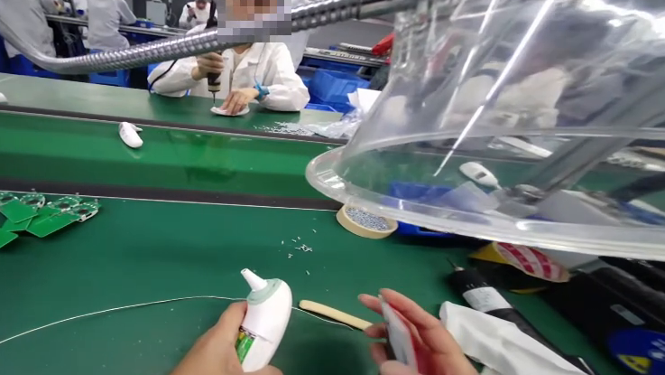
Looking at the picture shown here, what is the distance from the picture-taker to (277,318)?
21.3 cm

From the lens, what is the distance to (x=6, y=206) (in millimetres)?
227

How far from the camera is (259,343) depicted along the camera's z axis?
19.8 cm

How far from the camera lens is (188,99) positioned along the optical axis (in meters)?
0.885

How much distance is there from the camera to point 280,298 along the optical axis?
0.731ft

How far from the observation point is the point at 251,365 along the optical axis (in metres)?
0.187

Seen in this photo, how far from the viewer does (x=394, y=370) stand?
177 millimetres
